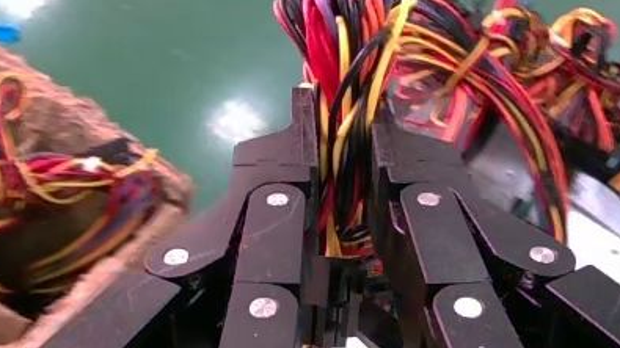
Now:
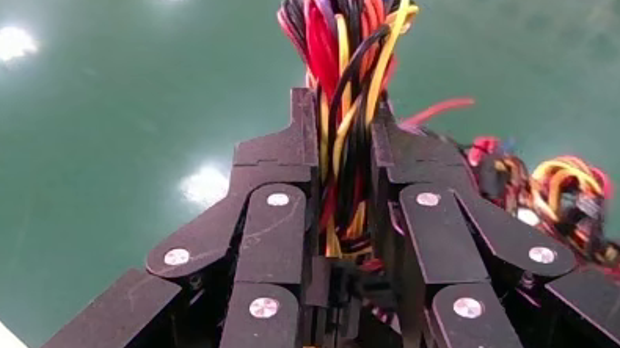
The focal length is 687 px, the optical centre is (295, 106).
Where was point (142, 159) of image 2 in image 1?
[181, 86]
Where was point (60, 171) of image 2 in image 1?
[107, 101]
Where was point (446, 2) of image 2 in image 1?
out of view
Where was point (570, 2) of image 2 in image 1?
out of view
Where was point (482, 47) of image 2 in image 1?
out of view
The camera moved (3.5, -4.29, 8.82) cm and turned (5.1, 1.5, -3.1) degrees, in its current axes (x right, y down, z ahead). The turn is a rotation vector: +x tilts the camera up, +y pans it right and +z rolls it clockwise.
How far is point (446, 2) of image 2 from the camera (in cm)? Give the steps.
Match in image 1: out of view, so can't triangulate
Depth ≈ 306.6 cm
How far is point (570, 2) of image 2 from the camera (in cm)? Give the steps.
Match in image 1: out of view, so can't triangulate
Depth ≈ 356.0 cm
